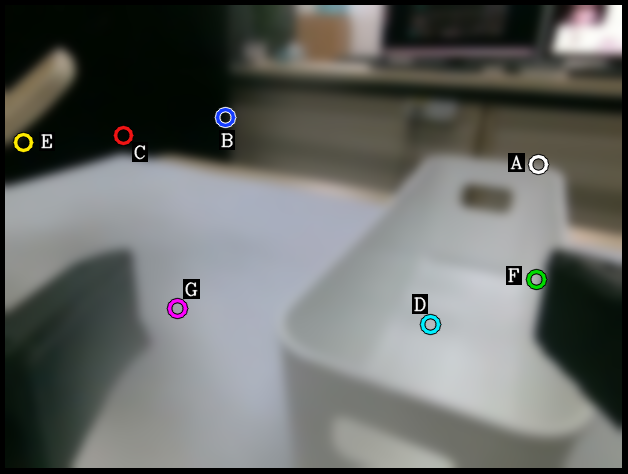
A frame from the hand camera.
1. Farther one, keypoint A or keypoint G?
keypoint A
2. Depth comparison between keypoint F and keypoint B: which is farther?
keypoint B
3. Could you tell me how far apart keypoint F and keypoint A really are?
about 1.29 m
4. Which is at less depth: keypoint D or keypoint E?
keypoint D
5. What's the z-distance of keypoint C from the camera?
about 1.65 m
